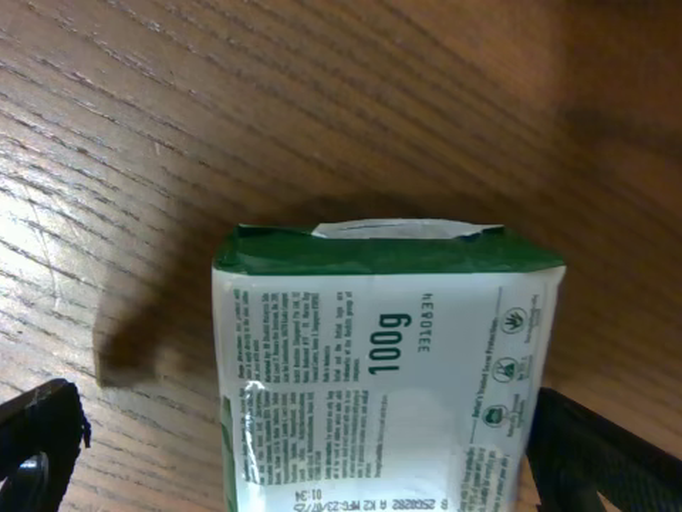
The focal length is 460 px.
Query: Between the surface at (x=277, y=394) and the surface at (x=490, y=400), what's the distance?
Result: About 1.4 inches
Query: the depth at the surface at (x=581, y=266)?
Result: About 4.1 inches
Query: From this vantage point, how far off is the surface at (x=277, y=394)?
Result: About 2.9 inches
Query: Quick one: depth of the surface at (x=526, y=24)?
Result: About 3.4 inches
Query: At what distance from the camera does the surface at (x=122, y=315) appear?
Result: About 3.7 inches
